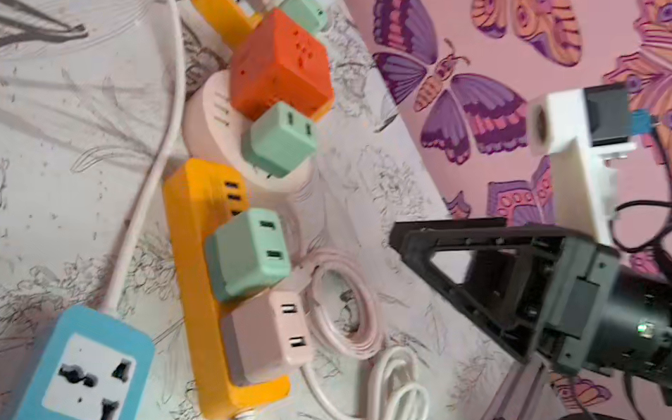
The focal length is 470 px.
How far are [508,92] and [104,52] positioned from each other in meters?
0.509

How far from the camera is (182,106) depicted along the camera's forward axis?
0.368 metres

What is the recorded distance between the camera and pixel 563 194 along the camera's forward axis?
0.860 feet

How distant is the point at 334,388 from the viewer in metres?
0.362

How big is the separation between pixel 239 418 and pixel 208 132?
0.609ft

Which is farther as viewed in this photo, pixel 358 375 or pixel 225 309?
pixel 358 375

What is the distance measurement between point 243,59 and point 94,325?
22.9cm

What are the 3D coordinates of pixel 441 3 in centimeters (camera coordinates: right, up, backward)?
(14.9, 27.1, -69.1)

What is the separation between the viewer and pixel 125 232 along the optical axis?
296 mm

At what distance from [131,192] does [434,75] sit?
513 mm

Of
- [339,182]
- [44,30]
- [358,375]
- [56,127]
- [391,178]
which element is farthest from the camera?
[391,178]

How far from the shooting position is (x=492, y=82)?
66.7 centimetres

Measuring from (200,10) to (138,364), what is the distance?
0.322 m

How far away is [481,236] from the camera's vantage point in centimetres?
25.5

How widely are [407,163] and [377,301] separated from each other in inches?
10.41

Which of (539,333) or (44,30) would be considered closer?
(539,333)

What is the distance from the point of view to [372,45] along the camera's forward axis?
0.753 m

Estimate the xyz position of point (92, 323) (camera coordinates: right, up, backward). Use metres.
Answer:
(-0.117, -0.052, -0.226)

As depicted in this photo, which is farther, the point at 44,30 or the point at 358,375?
the point at 358,375

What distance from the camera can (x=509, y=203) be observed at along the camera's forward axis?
67.4 cm

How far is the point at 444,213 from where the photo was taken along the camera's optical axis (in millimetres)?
665

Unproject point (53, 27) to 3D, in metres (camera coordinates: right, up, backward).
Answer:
(-0.186, 0.111, -0.324)

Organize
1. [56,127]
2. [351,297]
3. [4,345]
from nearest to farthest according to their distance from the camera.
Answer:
[4,345] < [56,127] < [351,297]
